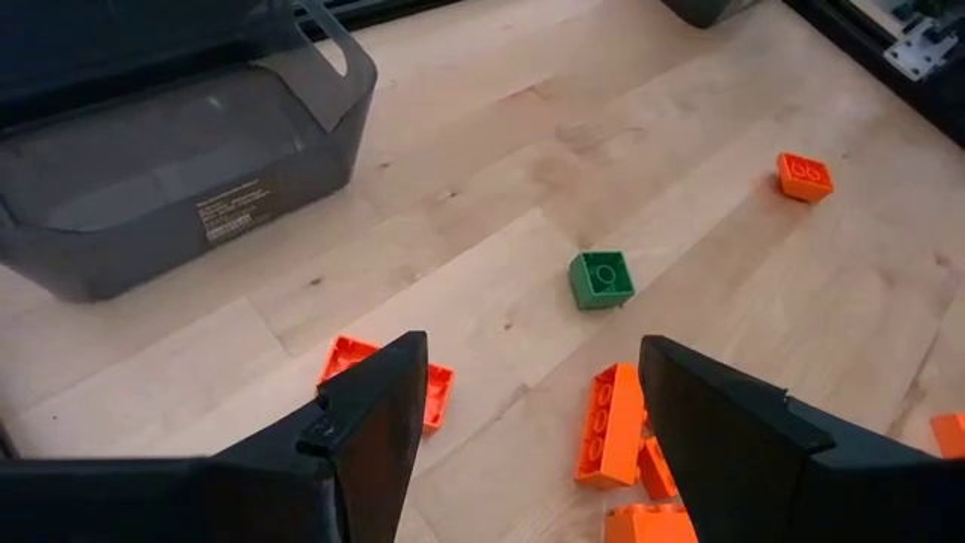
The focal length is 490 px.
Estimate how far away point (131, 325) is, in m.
0.252
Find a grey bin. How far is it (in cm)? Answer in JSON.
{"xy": [153, 171], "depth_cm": 29.4}
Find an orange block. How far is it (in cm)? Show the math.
Location: (614, 412)
Edge pixels: (604, 487), (624, 364)
Apparent size = sqrt((624 - 604)^2 + (487 - 364)^2) = 125 px
Actual size ≈ 6.8 cm
Distance = focal length * actual size / apparent size = 490 * 6.8 / 125 = 26.7 cm
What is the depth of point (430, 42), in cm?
40.9
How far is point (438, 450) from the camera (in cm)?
26.4
